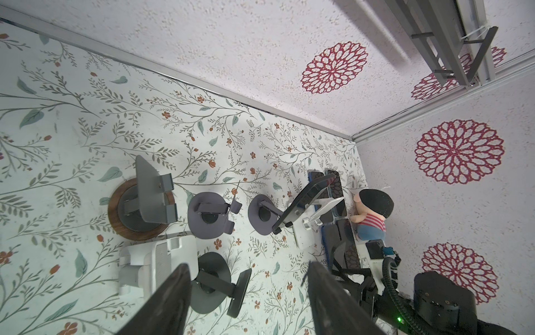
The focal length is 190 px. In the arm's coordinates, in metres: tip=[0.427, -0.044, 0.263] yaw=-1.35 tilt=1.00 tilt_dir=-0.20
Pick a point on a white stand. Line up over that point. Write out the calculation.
White stand: at (149, 261)
Where the gripper would land: (169, 262)
Error right in the picture ≈ -0.028 m
Error up in the picture ≈ 0.002 m
Picture right, in the arm's axes = (cos(yaw), sin(yaw)) = (cos(-1.35), sin(-1.35)) = (0.219, -0.976)
Picture up, in the arm's axes = (-sin(yaw), cos(yaw)) = (0.976, 0.219)
Move = error right * picture right + error up * picture up = -0.028 * (0.219, -0.976) + 0.002 * (0.976, 0.219) = (-0.004, 0.028) m
Target = tip + move = (0.427, -0.044) + (-0.004, 0.028) = (0.423, -0.016) m
Distance to move = sqrt((-0.004)^2 + 0.028^2) = 0.028 m
Lined up before moving (within 0.02 m)? 0.028 >= 0.02, so no
